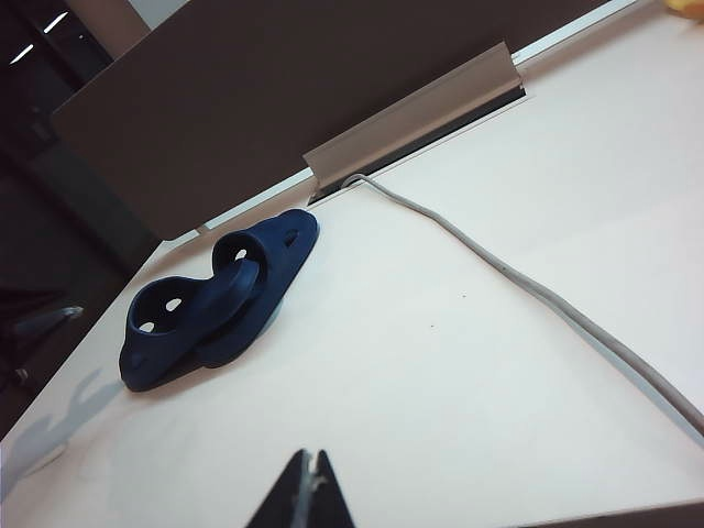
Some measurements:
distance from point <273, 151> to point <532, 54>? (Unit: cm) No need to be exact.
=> 46 centimeters
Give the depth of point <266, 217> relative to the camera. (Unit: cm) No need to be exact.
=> 91 centimeters
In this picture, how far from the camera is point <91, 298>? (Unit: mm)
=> 3416 millimeters
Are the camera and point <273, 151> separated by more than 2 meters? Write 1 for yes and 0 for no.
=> 0
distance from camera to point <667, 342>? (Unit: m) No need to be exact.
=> 0.29 meters
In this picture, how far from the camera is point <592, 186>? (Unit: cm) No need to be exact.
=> 44 centimeters
